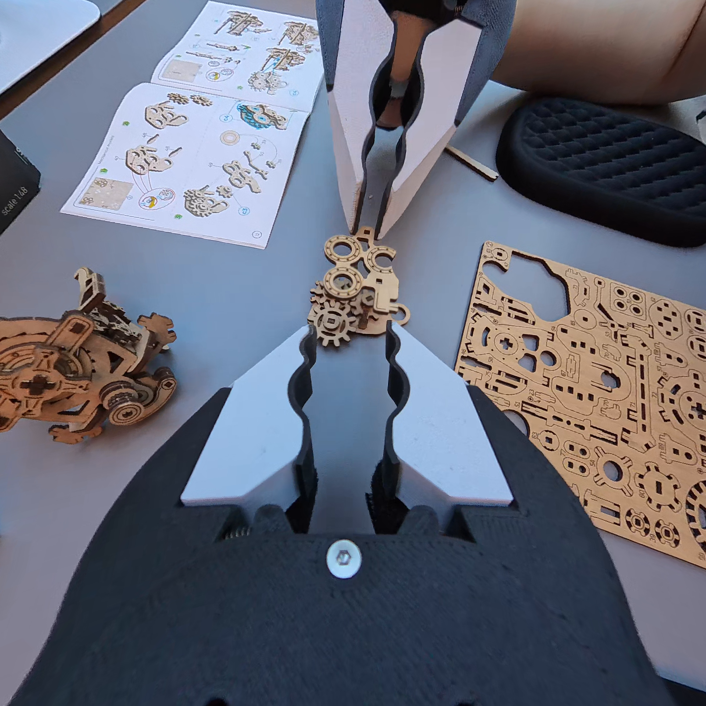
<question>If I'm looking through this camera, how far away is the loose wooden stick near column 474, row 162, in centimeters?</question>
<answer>24.8 cm</answer>
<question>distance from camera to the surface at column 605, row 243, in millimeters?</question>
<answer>230 mm</answer>
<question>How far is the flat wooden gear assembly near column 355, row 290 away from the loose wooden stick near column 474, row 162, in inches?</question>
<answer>7.4 in</answer>
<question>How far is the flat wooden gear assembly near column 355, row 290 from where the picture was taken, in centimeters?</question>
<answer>15.4 cm</answer>
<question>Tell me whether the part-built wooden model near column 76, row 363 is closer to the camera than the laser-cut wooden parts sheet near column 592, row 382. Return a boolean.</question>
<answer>true</answer>
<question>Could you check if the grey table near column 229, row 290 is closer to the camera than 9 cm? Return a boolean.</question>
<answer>false</answer>
